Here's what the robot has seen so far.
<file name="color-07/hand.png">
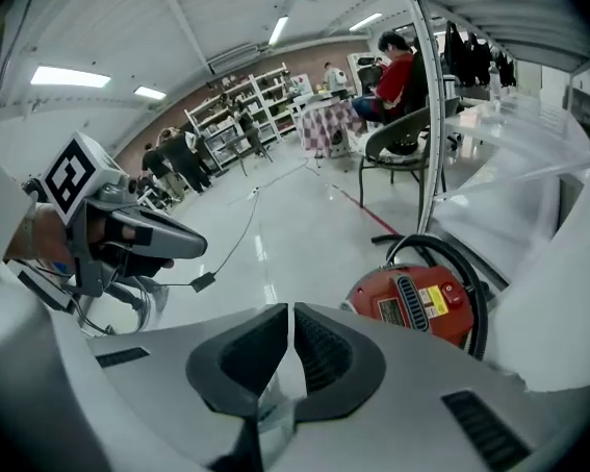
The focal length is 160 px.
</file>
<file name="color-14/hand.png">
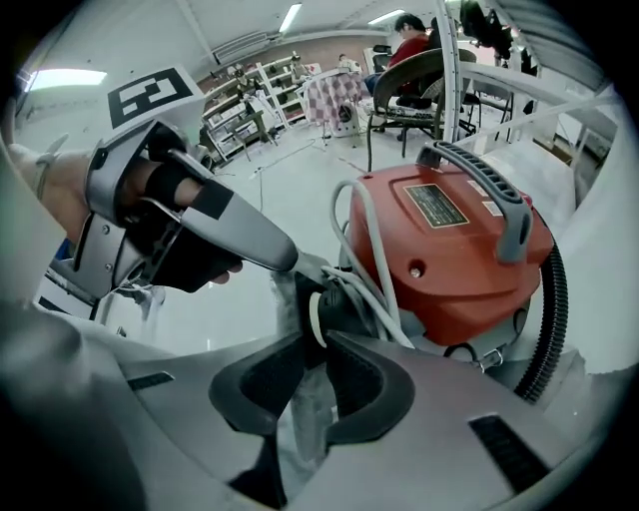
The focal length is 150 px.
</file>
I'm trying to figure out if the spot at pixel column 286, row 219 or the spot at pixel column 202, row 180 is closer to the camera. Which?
spot at pixel column 202, row 180
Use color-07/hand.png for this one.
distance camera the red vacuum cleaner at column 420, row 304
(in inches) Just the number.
9.2
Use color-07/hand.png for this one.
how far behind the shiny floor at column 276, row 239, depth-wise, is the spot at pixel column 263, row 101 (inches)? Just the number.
74.3
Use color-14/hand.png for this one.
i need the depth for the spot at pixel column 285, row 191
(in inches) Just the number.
41.9
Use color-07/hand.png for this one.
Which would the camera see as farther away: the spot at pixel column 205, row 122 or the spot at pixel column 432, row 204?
spot at pixel column 205, row 122
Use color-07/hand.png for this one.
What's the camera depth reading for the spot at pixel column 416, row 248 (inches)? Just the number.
27.2
